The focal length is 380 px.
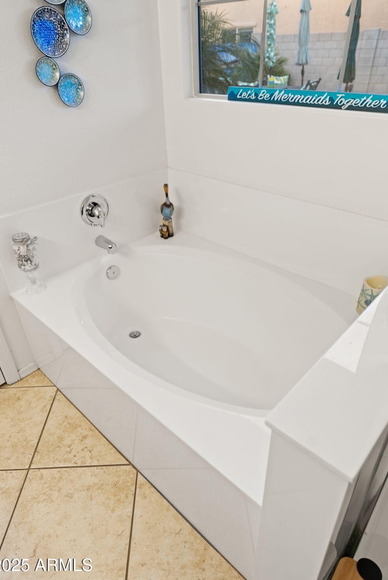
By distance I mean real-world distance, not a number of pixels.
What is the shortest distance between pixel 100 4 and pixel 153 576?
2118mm

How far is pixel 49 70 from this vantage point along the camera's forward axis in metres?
1.46

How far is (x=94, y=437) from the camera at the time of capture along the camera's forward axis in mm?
1616

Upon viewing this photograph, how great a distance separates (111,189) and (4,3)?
2.63 feet

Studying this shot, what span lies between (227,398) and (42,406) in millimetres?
860

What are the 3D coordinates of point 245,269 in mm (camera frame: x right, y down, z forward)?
(247, -96, 1809)

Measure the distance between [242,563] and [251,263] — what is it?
3.89ft

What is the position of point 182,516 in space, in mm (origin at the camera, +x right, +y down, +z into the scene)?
(-41, 807, 1347)

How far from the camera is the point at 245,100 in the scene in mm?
1633

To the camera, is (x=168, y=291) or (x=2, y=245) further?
(x=168, y=291)

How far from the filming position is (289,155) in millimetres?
1564

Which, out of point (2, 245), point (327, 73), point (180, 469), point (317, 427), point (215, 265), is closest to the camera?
point (317, 427)

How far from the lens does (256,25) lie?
5.85 feet

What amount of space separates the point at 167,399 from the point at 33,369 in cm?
108

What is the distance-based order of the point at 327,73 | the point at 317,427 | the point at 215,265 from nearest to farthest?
the point at 317,427 < the point at 215,265 < the point at 327,73

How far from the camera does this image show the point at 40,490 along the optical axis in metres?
1.43

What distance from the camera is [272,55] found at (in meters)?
2.55

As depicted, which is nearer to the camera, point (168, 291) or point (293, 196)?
point (293, 196)

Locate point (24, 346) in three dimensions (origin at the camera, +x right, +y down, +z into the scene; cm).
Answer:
(-84, 28, 186)

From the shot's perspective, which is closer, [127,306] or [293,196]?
[293,196]

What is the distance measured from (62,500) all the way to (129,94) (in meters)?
1.76

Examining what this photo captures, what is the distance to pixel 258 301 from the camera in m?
1.79

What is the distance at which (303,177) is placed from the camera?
1.56m
